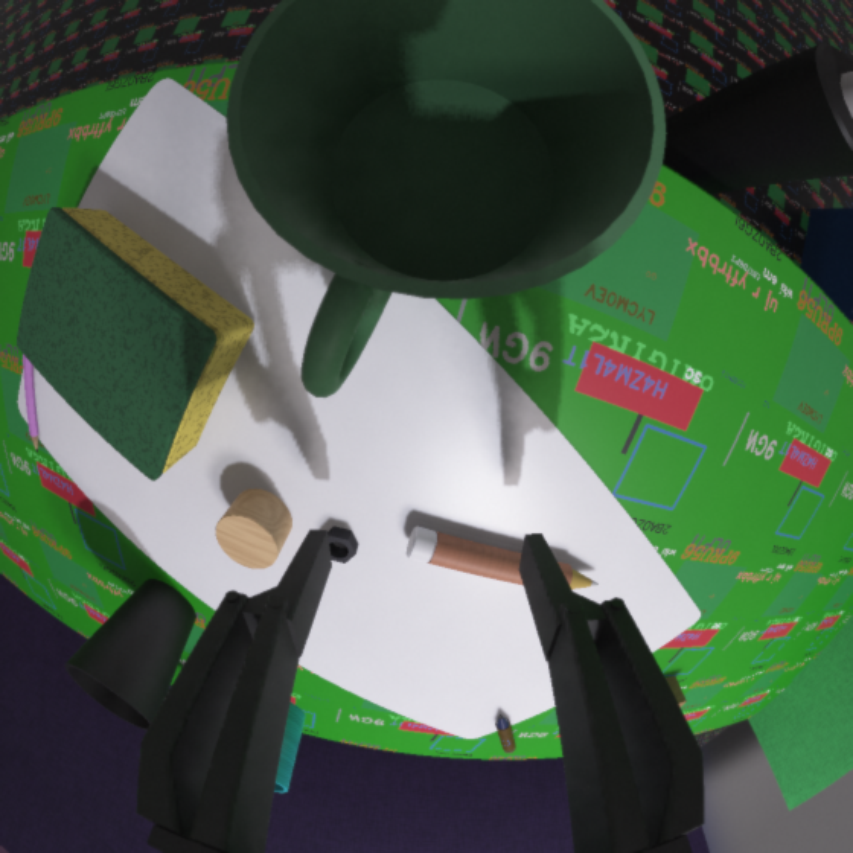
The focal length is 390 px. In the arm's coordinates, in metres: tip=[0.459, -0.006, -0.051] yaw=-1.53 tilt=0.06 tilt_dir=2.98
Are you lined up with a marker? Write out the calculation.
Marker: at (477, 558)
Spot straight below the gripper: (427, 505)
Error right in the picture ≈ 0.024 m
Error up in the picture ≈ -0.021 m
Picture right, in the arm's axes = (cos(yaw), sin(yaw)) = (cos(-1.53), sin(-1.53)) = (0.041, -0.999)
Picture up, in the arm's axes = (-sin(yaw), cos(yaw)) = (0.999, 0.041)
Move = error right × picture right + error up × picture up = 0.024 × (0.041, -0.999) + (-0.021) × (0.999, 0.041) = (-0.020, -0.025) m
New position = tip + move = (0.459, -0.006) + (-0.020, -0.025) = (0.439, -0.031) m
Length of the move = √((-0.020)² + (-0.025)²) = 0.032 m
Lined up (within 0.02 m)? 0.032 ≥ 0.02, so no
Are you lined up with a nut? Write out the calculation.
Nut: at (346, 538)
Spot straight below the gripper: (427, 505)
Error right in the picture ≈ -0.039 m
Error up in the picture ≈ -0.016 m
Picture right, in the arm's axes = (cos(yaw), sin(yaw)) = (cos(-1.53), sin(-1.53)) = (0.041, -0.999)
Picture up, in the arm's axes = (-sin(yaw), cos(yaw)) = (0.999, 0.041)
Move = error right × picture right + error up × picture up = -0.039 × (0.041, -0.999) + (-0.016) × (0.999, 0.041) = (-0.018, 0.038) m
New position = tip + move = (0.459, -0.006) + (-0.018, 0.038) = (0.441, 0.032) m
Length of the move = √((-0.018)² + 0.038²) = 0.042 m
Lined up (within 0.02 m)? 0.042 ≥ 0.02, so no
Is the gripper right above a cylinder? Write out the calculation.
Cylinder: at (255, 529)
Spot straight below the gripper: (427, 505)
Error right in the picture ≈ -0.077 m
Error up in the picture ≈ -0.002 m
Picture right, in the arm's axes = (cos(yaw), sin(yaw)) = (cos(-1.53), sin(-1.53)) = (0.041, -0.999)
Picture up, in the arm's axes = (-sin(yaw), cos(yaw)) = (0.999, 0.041)
Move = error right × picture right + error up × picture up = -0.077 × (0.041, -0.999) + (-0.002) × (0.999, 0.041) = (-0.005, 0.077) m
New position = tip + move = (0.459, -0.006) + (-0.005, 0.077) = (0.454, 0.071) m
Length of the move = √((-0.005)² + 0.077²) = 0.077 m
Lined up (within 0.02 m)? 0.077 ≥ 0.02, so no
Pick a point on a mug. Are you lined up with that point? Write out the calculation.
Mug: at (440, 150)
Spot straight below the gripper: (427, 505)
Error right in the picture ≈ 0.003 m
Error up in the picture ≈ 0.151 m
Picture right, in the arm's axes = (cos(yaw), sin(yaw)) = (cos(-1.53), sin(-1.53)) = (0.041, -0.999)
Picture up, in the arm's axes = (-sin(yaw), cos(yaw)) = (0.999, 0.041)
Move = error right × picture right + error up × picture up = 0.003 × (0.041, -0.999) + 0.151 × (0.999, 0.041) = (0.151, 0.003) m
New position = tip + move = (0.459, -0.006) + (0.151, 0.003) = (0.610, -0.003) m
Length of the move = √(0.151² + 0.003²) = 0.151 m
Lined up (within 0.02 m)? 0.151 ≥ 0.02, so no
